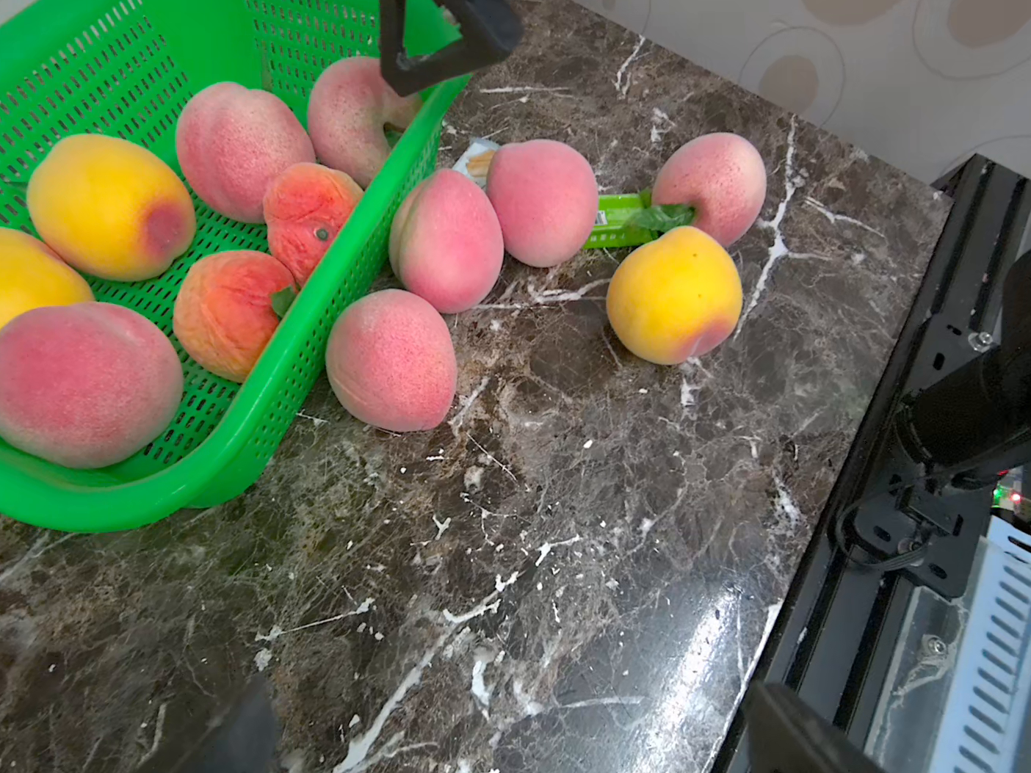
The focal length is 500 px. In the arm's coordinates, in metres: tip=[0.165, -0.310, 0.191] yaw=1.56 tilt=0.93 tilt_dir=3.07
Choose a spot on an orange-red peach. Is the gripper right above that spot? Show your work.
Orange-red peach: pixel (224, 316)
Where the gripper would land: (480, 692)
Gap right in the picture: about -0.143 m
Gap up in the picture: about 0.171 m
Picture right, in the arm's axes = (cos(yaw), sin(yaw)) = (cos(1.56), sin(1.56)) = (0.011, 1.000)
Picture up, in the arm's axes = (-sin(yaw), cos(yaw)) = (-1.000, 0.011)
Move = gap right * picture right + gap up * picture up = -0.143 * (0.011, 1.000) + 0.171 * (-1.000, 0.011) = (-0.173, -0.141) m
Target = tip + move = (0.165, -0.310) + (-0.173, -0.141) = (-0.008, -0.451) m
Distance to move = sqrt((-0.173)^2 + (-0.141)^2) = 0.223 m
Lined up (within 0.02 m)? 0.223 >= 0.02, so no
